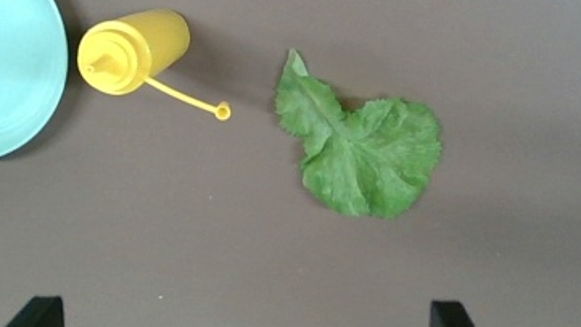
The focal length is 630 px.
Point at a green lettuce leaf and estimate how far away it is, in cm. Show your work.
Pixel: (370, 161)
Opposite edges: (279, 115), (429, 178)
Span in the image = √((429 - 279)² + (178 - 115)²) = 163 px
Physical span ≈ 14.2 cm
Distance from the camera = focal length × physical span / span in the image = 630 × 14.2 / 163 = 54.9 cm
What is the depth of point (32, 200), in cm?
57.0
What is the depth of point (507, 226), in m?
0.561
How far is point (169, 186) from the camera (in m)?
0.563
